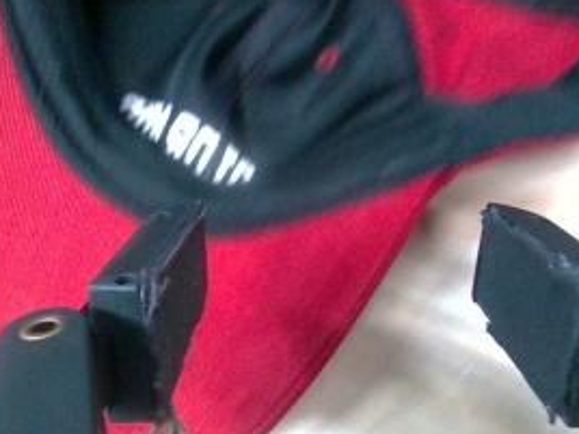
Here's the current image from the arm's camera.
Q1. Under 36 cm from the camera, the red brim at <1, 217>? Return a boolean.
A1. True

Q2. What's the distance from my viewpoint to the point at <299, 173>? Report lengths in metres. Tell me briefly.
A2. In camera coordinates, the point at <299, 173> has a depth of 0.183 m.

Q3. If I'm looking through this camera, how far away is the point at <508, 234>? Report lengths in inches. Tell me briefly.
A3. The camera is separated from the point at <508, 234> by 3.6 in.

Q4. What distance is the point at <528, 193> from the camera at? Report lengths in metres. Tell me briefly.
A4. Measured from the camera, the point at <528, 193> is 0.163 m away.

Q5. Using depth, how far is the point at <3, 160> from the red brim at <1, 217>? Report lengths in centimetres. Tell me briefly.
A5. The distance separating the point at <3, 160> and the red brim at <1, 217> is roughly 2.8 cm.

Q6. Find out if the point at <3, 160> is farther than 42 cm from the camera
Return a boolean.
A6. False

